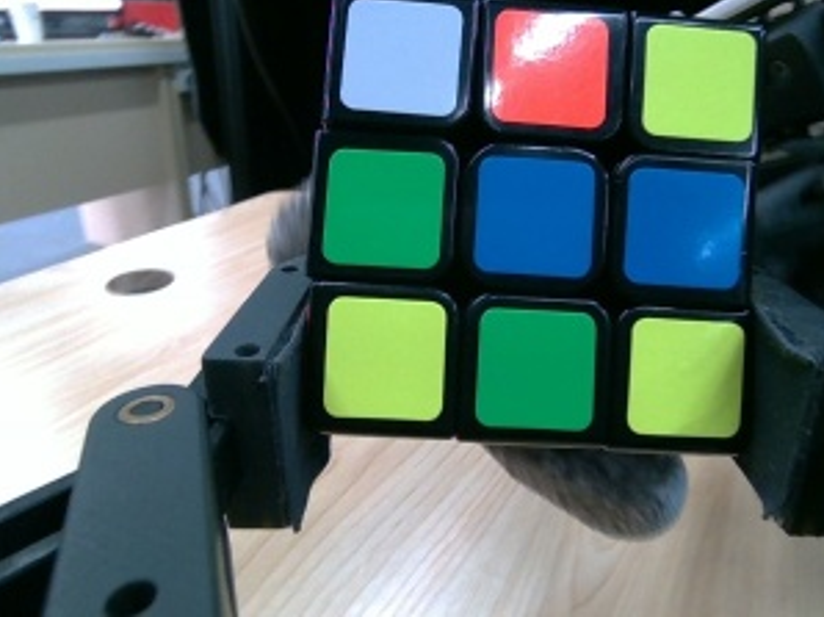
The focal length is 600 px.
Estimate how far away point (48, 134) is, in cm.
151.5
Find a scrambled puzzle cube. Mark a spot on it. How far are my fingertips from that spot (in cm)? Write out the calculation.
Where the fingertips would meet: at (504, 319), depth ~ 11.2 cm
Scrambled puzzle cube: at (537, 142), depth ~ 8.6 cm
Ahead = object depth - fingertip depth = 8.6 - 11.2 = -2.6 cm
Right of the fingertips ~ 0.2 cm
Down from the fingertips ~ -2.7 cm
Straight-line distance = sqrt(ahead**2 + right**2 + down**2) = sqrt((-2.6)**2 + 0.2**2 + (-2.7)**2) = 3.8 cm
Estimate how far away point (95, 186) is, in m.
1.660
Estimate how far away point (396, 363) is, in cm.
8.4
